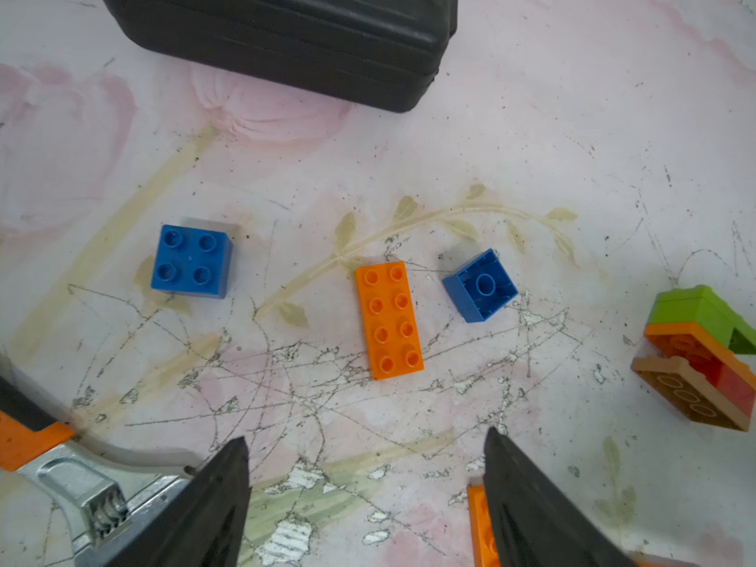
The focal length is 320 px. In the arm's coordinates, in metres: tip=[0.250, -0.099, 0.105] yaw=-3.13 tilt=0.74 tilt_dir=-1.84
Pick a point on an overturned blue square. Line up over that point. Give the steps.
Overturned blue square: pixel (480, 285)
Spot straight below the gripper: (328, 408)
Offset right in the image ~ 0.094 m
Offset up in the image ~ 0.069 m
Image right, in the arm's axes = (cos(yaw), sin(yaw)) = (cos(-3.13), sin(-3.13)) = (-1.000, -0.012)
Image up, in the arm's axes = (-sin(yaw), cos(yaw)) = (0.012, -1.000)
Move = offset right * image right + offset up * image up = 0.094 * (-1.000, -0.012) + 0.069 * (0.012, -1.000) = (-0.093, -0.070) m
New position = tip + move = (0.250, -0.099) + (-0.093, -0.070) = (0.157, -0.169) m
Length of the move = sqrt((-0.093)**2 + (-0.070)**2) = 0.116 m
Lined up to begin with (within 0.02 m)? 0.116 >= 0.02, so no
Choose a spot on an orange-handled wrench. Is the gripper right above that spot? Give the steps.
Orange-handled wrench: pixel (19, 441)
Spot straight below the gripper: (328, 408)
Offset right in the image ~ -0.137 m
Offset up in the image ~ -0.006 m
Image right, in the arm's axes = (cos(yaw), sin(yaw)) = (cos(-3.13), sin(-3.13)) = (-1.000, -0.012)
Image up, in the arm's axes = (-sin(yaw), cos(yaw)) = (0.012, -1.000)
Move = offset right * image right + offset up * image up = -0.137 * (-1.000, -0.012) + (-0.006) * (0.012, -1.000) = (0.137, 0.008) m
New position = tip + move = (0.250, -0.099) + (0.137, 0.008) = (0.387, -0.091) m
Length of the move = sqrt(0.137**2 + 0.008**2) = 0.137 m
Lined up (within 0.02 m)? 0.137 >= 0.02, so no
